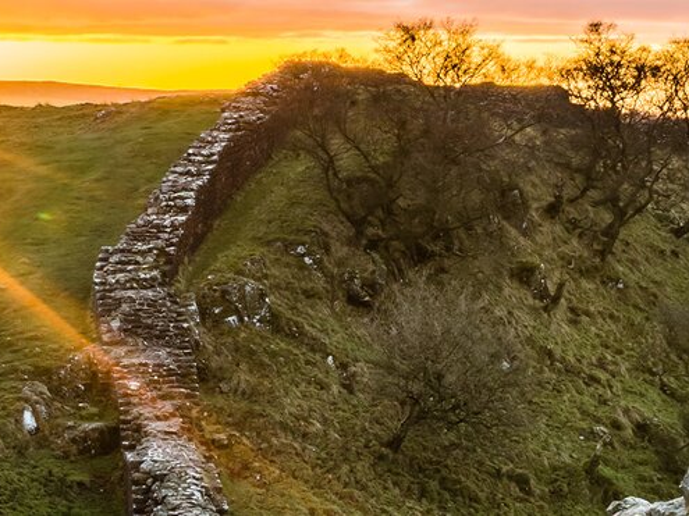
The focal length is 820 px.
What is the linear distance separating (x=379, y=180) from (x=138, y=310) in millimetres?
17131

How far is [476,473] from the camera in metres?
24.5

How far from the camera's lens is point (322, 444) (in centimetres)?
2226

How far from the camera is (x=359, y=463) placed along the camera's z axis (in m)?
22.4

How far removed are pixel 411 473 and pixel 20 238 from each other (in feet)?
51.3

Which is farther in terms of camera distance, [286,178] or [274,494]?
[286,178]

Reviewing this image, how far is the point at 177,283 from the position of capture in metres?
25.2

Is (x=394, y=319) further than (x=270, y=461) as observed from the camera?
Yes

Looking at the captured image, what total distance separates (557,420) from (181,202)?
15.4m

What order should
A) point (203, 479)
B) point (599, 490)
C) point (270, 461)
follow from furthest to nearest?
point (599, 490)
point (270, 461)
point (203, 479)

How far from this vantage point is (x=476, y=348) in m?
24.2

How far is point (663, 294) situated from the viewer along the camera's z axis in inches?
1699

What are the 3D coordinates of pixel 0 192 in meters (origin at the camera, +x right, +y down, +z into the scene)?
(-13.95, -2.66, 33.28)

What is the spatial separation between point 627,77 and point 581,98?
99.9 inches

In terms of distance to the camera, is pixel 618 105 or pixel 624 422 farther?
pixel 618 105

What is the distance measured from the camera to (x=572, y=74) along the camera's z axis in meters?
45.2

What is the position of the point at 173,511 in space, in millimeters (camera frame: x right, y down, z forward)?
(-3111, 4603, 14917)

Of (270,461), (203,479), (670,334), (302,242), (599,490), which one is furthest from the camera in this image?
(670,334)

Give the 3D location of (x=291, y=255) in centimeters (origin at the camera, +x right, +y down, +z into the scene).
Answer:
(-197, -10, 3052)

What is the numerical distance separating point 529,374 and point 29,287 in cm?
1797

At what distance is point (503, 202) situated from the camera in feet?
134

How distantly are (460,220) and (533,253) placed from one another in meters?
4.74

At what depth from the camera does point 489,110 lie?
44408 millimetres
